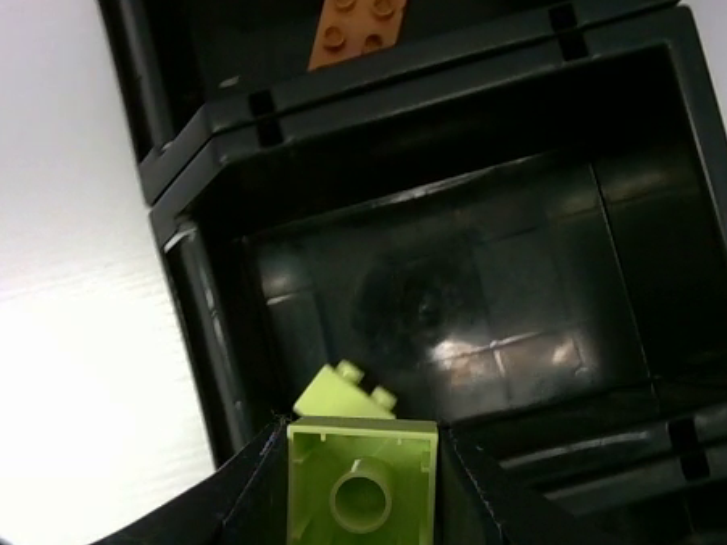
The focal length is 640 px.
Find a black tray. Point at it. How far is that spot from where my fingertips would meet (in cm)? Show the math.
Where the fingertips would meet: at (362, 438), depth ≈ 14.9 cm
Black tray: at (513, 231), depth ≈ 25.0 cm
Forward = object depth − fingertip depth = 25.0 − 14.9 = 10.1 cm
Right of the fingertips ≈ 6.0 cm
Down from the fingertips ≈ -6.7 cm
Straight-line distance = √(forward² + right² + down²) = √(10.1² + 6.0² + (-6.7)²) = 13.5 cm
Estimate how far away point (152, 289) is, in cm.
26.0
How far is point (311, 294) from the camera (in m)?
0.25
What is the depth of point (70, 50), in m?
0.26
